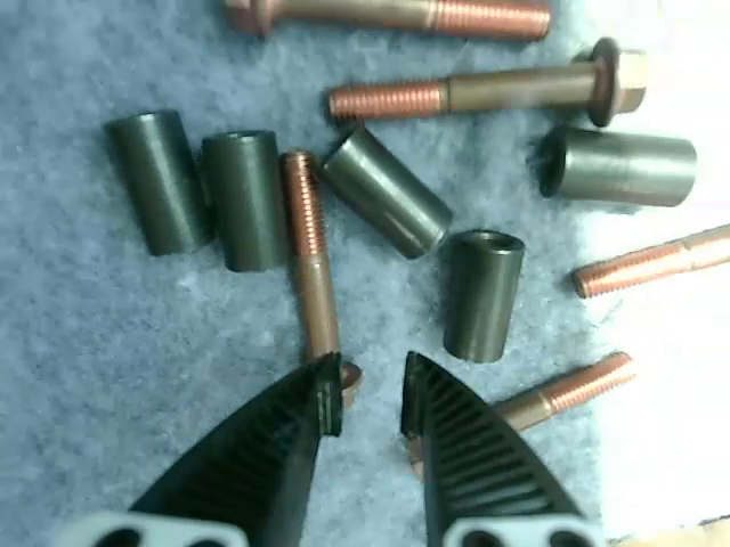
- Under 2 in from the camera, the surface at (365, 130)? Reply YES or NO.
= NO
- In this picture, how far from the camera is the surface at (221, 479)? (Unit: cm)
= 8.5
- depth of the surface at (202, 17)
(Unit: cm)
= 12.2
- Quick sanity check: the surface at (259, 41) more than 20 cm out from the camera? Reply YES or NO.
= NO
